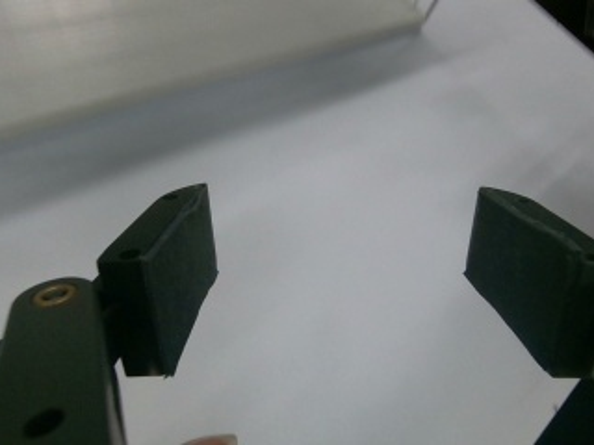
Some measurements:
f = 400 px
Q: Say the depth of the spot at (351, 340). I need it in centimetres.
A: Somewhere near 22.4 centimetres.
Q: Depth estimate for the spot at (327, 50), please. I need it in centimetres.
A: Maybe 32.9 centimetres.
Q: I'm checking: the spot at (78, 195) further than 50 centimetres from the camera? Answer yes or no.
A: No.
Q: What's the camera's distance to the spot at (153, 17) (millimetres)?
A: Roughly 289 millimetres.
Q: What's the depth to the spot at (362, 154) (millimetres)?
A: The camera is 298 millimetres from the spot at (362, 154).
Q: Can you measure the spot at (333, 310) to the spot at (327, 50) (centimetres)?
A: Estimated: 21.6 centimetres.
